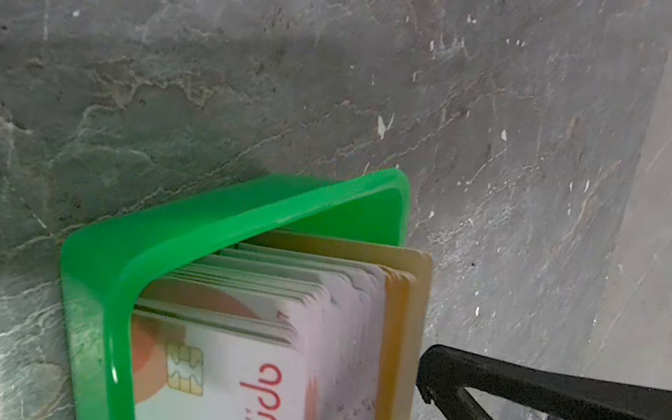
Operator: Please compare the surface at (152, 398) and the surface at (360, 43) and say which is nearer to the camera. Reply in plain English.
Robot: Should be the surface at (152, 398).
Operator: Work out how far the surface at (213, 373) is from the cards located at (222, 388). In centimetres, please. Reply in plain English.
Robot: They're about 0.4 cm apart.
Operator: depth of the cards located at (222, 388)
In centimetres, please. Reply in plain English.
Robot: Its depth is about 10.8 cm.
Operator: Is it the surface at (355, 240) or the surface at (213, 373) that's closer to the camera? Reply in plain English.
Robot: Should be the surface at (213, 373).
